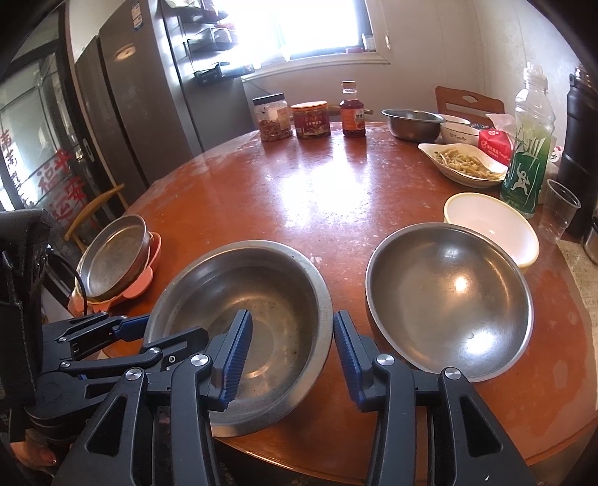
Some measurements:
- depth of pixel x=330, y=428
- 12 cm
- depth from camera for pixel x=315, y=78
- 110 cm
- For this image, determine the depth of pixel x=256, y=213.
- 33 cm
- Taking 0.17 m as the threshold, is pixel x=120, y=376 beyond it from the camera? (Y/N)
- N
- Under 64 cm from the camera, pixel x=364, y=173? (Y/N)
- Y
